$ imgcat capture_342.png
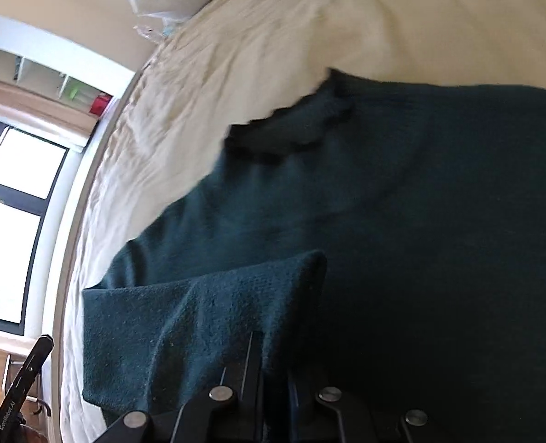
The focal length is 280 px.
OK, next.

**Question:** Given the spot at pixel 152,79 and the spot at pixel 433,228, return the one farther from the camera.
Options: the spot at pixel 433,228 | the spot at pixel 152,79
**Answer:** the spot at pixel 152,79

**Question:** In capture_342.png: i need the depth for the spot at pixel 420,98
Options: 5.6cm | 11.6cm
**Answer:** 11.6cm

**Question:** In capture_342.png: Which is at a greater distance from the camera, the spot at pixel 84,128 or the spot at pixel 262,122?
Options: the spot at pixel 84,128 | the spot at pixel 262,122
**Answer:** the spot at pixel 84,128

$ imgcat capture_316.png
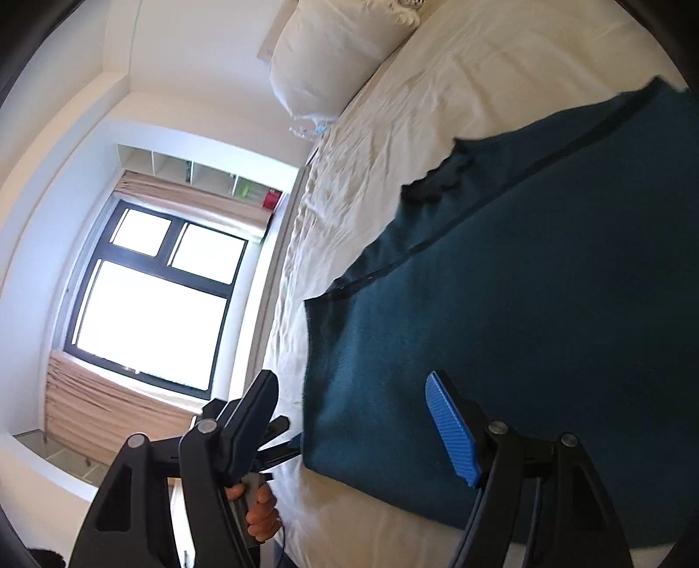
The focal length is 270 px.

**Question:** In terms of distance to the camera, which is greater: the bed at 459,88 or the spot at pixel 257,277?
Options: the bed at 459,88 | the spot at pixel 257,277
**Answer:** the spot at pixel 257,277

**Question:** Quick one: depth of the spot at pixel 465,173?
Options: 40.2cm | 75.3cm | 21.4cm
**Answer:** 21.4cm

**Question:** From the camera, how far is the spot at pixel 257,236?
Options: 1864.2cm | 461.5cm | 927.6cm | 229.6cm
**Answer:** 229.6cm

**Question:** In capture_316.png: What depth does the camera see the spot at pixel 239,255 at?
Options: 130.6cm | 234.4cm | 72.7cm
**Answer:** 234.4cm

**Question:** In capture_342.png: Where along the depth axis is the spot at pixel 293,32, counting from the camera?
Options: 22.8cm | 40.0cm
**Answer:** 22.8cm

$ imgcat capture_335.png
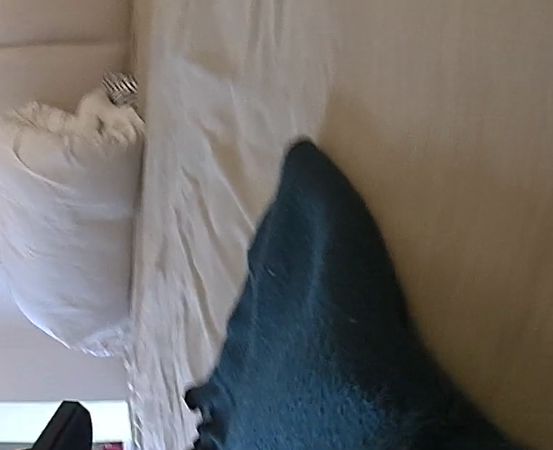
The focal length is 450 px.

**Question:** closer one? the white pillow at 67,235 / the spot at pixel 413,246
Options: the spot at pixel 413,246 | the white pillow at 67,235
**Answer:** the spot at pixel 413,246

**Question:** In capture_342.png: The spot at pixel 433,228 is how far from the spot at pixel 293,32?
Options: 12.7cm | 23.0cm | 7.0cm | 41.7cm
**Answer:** 23.0cm

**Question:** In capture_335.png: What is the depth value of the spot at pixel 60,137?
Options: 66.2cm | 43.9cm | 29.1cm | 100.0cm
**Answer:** 100.0cm

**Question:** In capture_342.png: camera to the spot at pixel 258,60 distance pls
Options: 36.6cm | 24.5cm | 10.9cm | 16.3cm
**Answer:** 24.5cm

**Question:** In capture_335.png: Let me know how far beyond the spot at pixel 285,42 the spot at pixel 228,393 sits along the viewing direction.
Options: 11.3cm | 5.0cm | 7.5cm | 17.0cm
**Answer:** 5.0cm

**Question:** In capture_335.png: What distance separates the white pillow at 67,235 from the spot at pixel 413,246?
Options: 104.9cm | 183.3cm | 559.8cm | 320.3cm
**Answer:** 104.9cm

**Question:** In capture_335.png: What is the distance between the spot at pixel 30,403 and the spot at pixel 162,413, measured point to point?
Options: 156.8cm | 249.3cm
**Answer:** 156.8cm

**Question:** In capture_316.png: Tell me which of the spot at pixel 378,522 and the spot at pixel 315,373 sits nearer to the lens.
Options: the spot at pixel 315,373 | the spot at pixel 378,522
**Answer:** the spot at pixel 378,522

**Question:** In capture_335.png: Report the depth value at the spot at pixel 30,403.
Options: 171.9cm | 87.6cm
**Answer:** 171.9cm

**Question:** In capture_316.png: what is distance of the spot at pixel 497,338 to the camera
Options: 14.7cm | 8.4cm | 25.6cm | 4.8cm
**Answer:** 14.7cm

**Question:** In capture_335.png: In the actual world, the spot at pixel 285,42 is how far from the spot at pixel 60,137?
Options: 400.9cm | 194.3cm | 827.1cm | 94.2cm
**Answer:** 94.2cm

